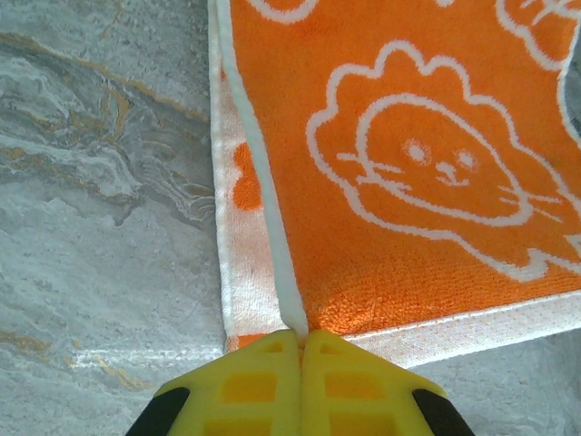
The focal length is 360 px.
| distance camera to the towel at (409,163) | 18.8 centimeters |
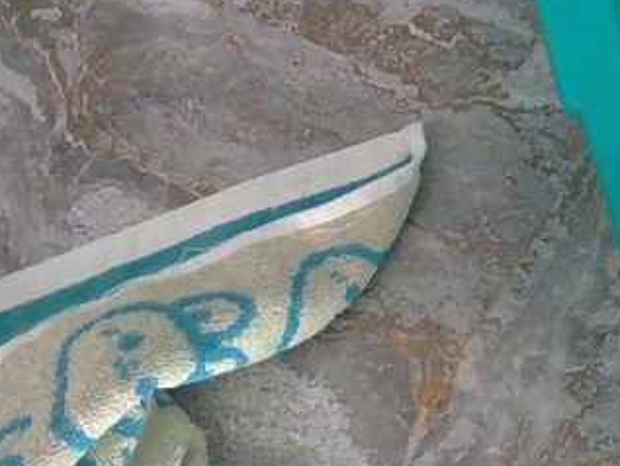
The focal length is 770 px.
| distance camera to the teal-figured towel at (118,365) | 21.2 centimeters |
